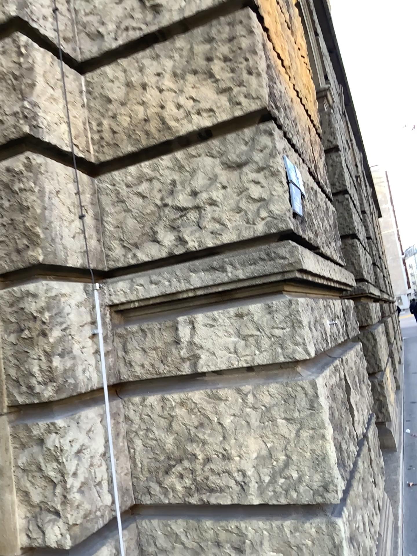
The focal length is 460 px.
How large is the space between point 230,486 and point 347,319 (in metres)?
1.39

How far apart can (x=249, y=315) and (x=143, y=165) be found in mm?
829

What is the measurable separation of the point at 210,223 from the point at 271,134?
1.43ft

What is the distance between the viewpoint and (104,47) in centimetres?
217

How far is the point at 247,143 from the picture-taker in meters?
1.88

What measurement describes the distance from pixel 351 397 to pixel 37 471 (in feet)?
5.02

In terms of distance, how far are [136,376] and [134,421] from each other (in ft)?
0.62

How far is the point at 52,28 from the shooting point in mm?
2135

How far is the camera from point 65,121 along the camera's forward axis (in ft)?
6.67

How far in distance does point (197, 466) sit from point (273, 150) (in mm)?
1316

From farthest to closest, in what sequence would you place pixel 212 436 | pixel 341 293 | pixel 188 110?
pixel 341 293, pixel 188 110, pixel 212 436

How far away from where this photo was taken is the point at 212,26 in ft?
6.42

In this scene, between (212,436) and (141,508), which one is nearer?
(212,436)

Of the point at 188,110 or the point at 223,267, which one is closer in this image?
the point at 223,267

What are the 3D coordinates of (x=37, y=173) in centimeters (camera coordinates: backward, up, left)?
(-182, 39, 67)

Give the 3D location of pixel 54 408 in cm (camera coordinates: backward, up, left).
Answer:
(-177, -52, 59)

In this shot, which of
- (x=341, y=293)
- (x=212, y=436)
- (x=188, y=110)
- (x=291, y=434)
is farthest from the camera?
(x=341, y=293)

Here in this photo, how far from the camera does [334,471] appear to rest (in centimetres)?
171

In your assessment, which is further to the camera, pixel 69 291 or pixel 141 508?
pixel 141 508

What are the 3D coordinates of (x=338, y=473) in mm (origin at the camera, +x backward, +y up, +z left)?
(-2074, -903, -589)

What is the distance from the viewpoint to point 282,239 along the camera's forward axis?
181 cm

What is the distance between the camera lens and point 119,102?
83.7 inches

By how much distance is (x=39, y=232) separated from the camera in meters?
1.78
